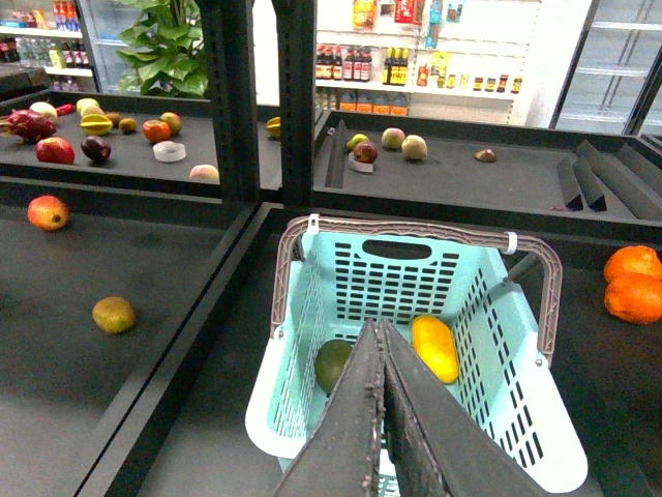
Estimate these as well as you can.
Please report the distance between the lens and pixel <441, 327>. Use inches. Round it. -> 26
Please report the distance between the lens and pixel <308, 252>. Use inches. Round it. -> 22
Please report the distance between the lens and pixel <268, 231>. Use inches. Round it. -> 38
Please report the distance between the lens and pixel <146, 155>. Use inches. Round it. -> 54
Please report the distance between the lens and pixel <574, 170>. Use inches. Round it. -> 54
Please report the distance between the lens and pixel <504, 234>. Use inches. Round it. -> 17
